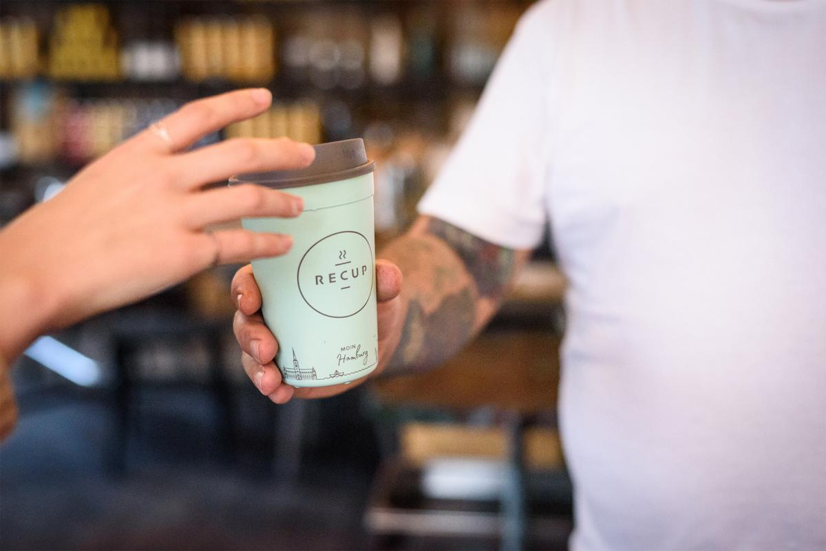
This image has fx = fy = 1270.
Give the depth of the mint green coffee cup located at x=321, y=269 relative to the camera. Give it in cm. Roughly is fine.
Around 82cm.
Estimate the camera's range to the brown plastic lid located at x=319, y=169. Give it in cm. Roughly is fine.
It's roughly 80cm from the lens.
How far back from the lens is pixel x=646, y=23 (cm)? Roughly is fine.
104cm from the camera.
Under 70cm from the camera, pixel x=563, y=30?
nope
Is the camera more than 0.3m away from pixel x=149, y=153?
yep
